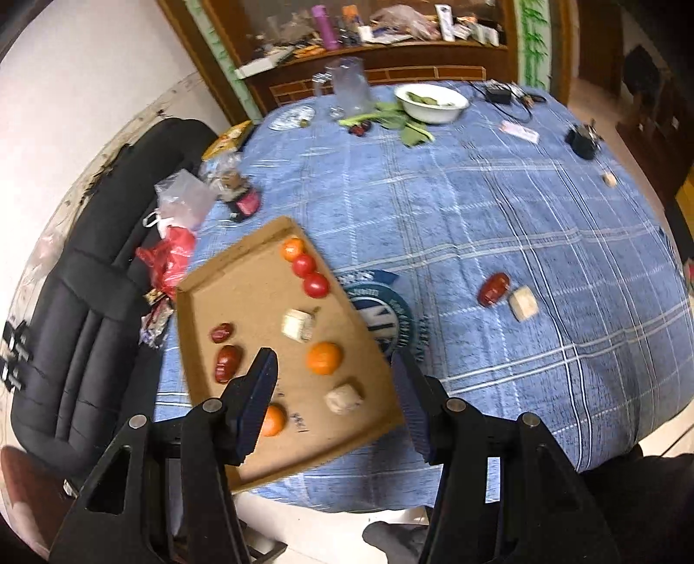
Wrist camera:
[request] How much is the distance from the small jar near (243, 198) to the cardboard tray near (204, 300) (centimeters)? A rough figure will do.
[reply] 18
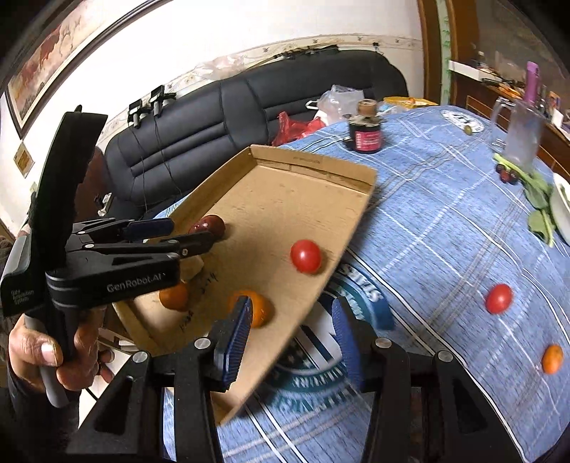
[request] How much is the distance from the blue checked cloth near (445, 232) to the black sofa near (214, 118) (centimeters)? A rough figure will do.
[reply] 108
